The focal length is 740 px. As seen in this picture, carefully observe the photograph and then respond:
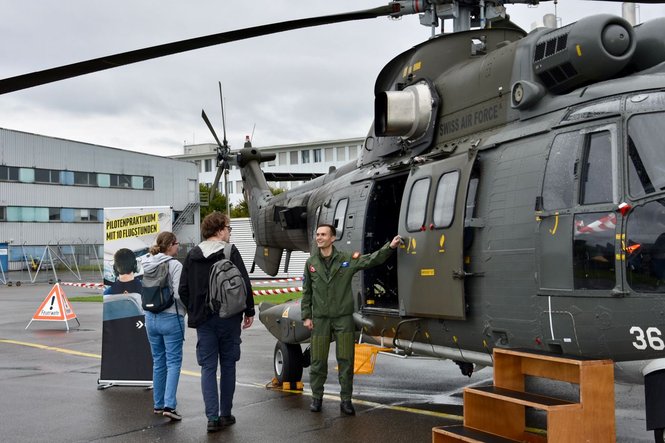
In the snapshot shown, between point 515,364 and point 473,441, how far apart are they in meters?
0.79

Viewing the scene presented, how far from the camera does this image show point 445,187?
714 cm

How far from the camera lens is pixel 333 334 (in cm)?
815

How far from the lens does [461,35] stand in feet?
26.4

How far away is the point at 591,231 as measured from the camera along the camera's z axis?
5.45 metres

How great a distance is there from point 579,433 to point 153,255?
4.92 metres

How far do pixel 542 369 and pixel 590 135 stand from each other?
185 cm

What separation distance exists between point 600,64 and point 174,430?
526 cm

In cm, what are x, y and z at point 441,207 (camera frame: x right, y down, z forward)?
(105, -14, 709)

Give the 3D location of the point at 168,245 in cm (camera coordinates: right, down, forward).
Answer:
(-182, 27, 821)

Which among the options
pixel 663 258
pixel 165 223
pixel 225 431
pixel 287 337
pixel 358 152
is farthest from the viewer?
pixel 358 152

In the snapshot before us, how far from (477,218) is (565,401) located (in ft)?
6.29

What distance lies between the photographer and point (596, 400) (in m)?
5.16

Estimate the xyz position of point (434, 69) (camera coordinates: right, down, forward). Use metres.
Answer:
(1.15, -1.71, 8.23)

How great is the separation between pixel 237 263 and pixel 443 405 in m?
2.84

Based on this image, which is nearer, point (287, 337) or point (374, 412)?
point (374, 412)

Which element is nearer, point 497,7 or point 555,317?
point 555,317

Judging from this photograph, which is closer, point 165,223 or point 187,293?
point 187,293

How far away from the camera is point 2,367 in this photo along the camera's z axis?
11.5m

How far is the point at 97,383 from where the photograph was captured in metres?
10.1

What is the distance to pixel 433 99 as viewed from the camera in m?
8.00

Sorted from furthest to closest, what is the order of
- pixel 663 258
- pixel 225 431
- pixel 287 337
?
pixel 287 337, pixel 225 431, pixel 663 258

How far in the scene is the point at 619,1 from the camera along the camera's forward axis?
7775 mm
